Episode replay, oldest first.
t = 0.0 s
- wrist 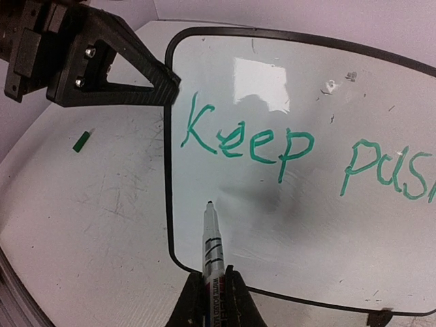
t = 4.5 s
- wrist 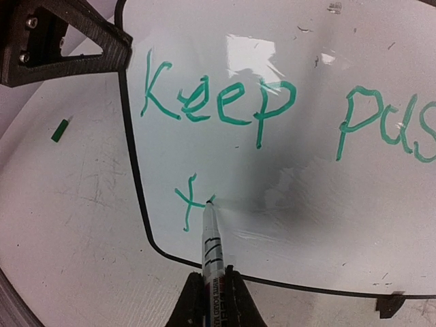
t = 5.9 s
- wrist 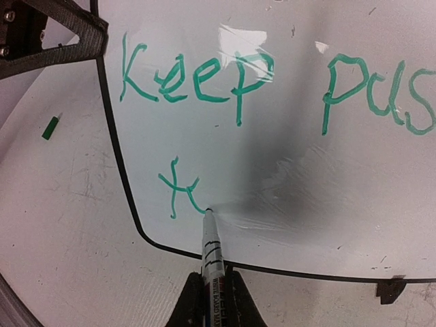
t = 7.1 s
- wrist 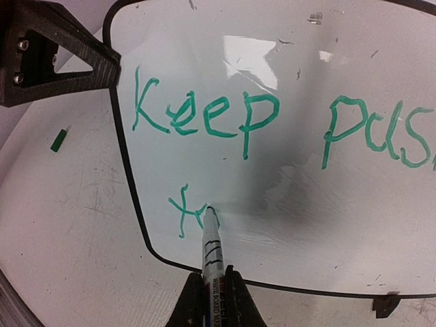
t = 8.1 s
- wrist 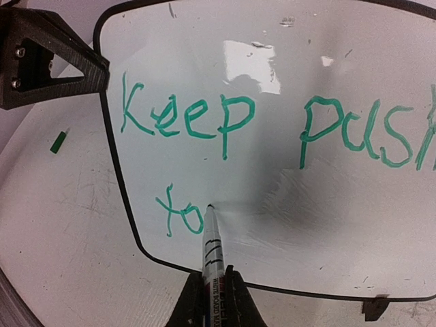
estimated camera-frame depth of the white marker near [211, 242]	11.3 cm.
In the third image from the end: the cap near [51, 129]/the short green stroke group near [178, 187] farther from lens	The cap.
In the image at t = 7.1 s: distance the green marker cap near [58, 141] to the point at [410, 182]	44.3 cm.
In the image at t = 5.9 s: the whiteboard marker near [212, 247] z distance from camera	10.7 cm.
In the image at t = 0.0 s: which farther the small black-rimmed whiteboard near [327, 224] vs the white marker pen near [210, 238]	The small black-rimmed whiteboard.
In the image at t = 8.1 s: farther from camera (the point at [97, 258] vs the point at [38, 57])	The point at [97, 258].
